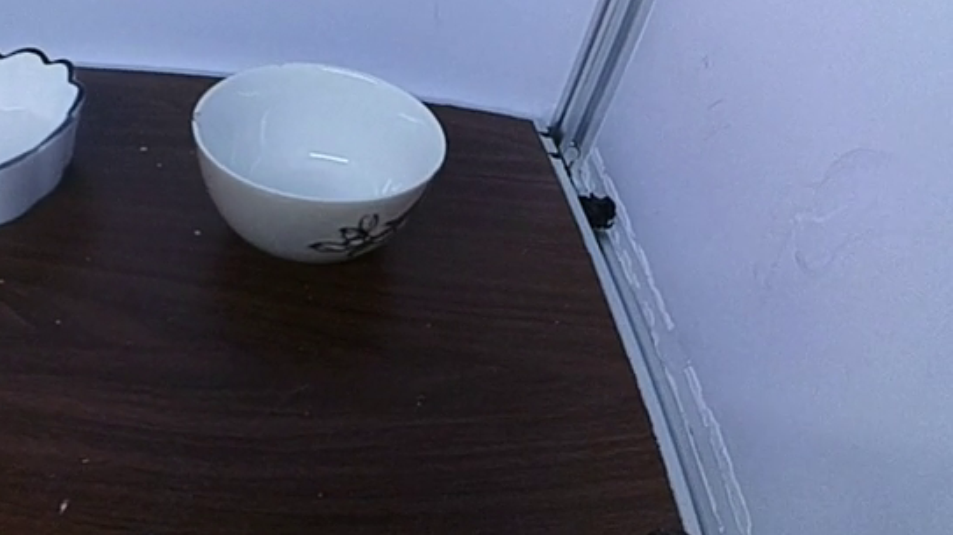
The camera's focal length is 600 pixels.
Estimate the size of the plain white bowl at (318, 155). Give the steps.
True span: about 10.5 cm
Edges: (200, 163), (441, 163)
Span in pixels = 441 - 200 = 241 px
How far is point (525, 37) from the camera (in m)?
0.44
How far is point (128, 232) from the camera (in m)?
0.28
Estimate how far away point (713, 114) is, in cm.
32.6
